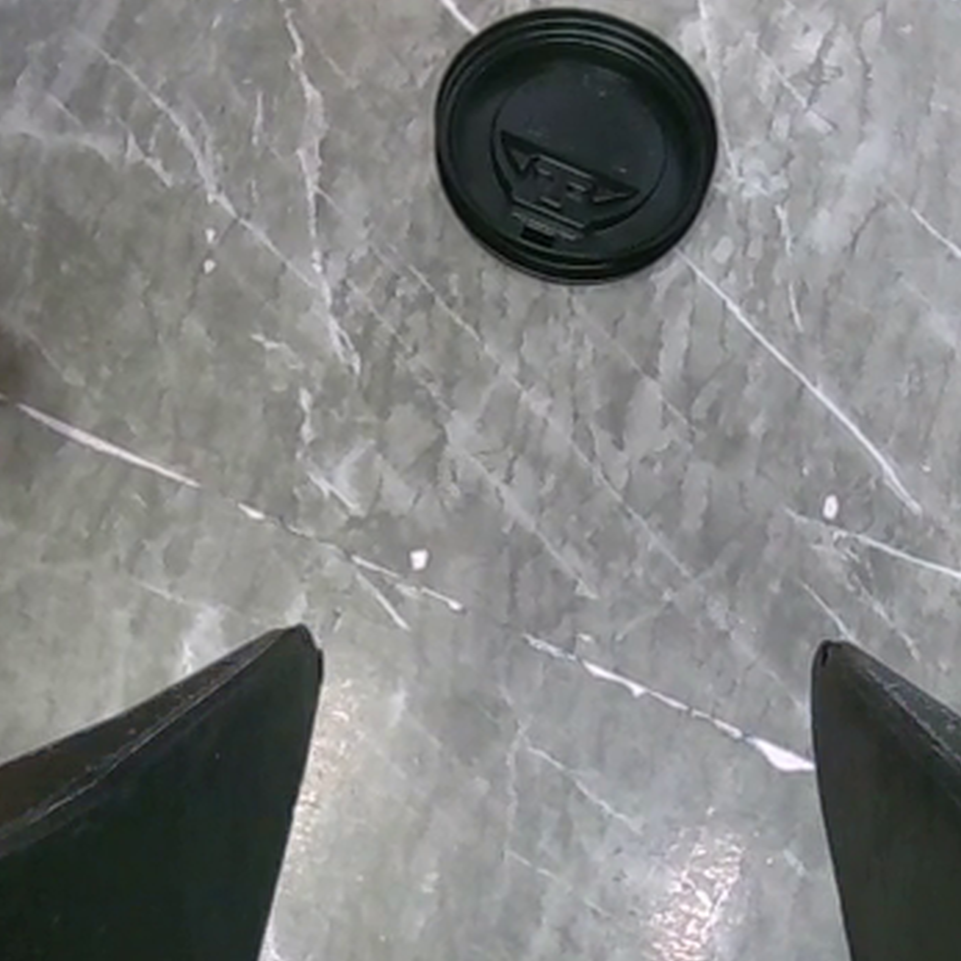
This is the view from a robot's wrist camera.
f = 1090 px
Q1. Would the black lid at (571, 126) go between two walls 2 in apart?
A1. No

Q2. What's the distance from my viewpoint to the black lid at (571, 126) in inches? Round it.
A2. 14 in

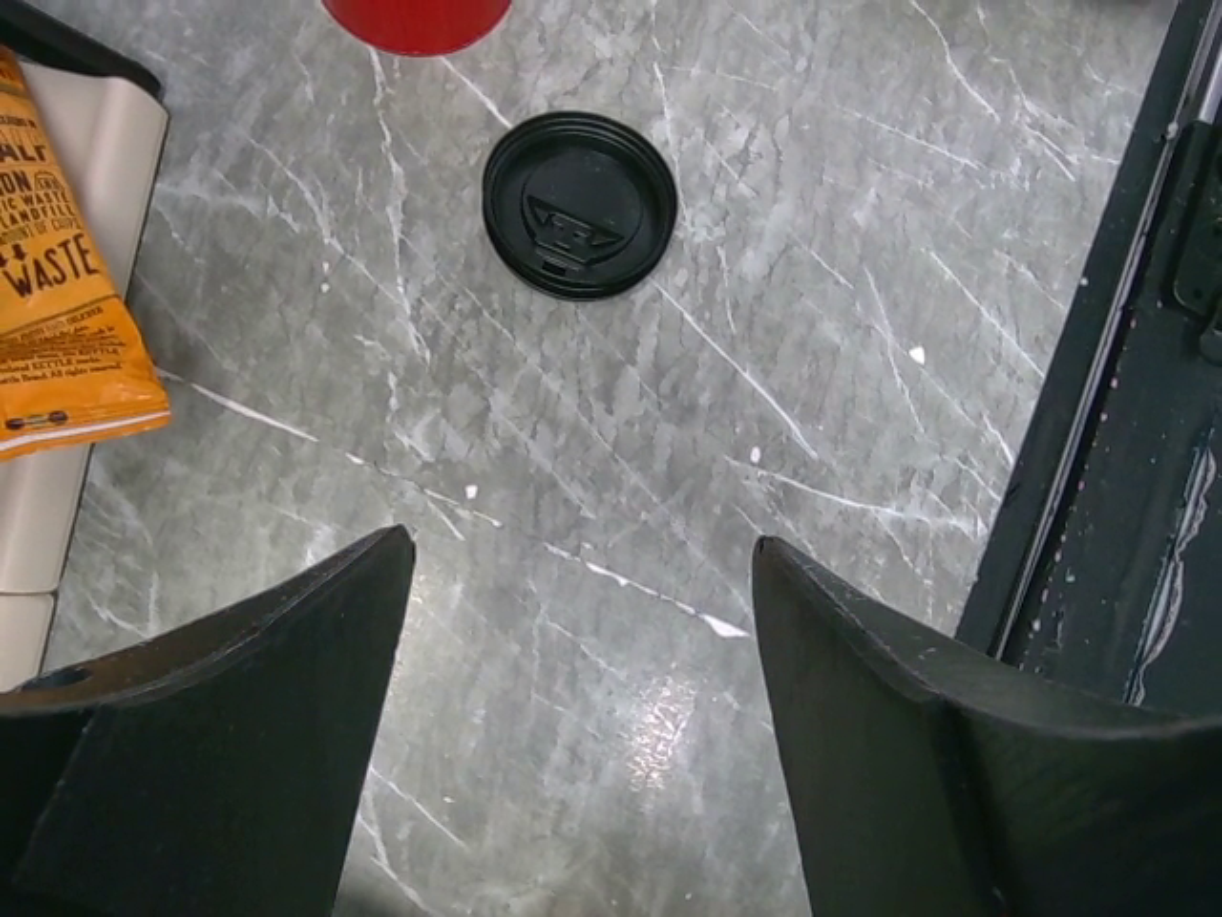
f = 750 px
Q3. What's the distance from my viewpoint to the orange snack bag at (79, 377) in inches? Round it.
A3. 11 in

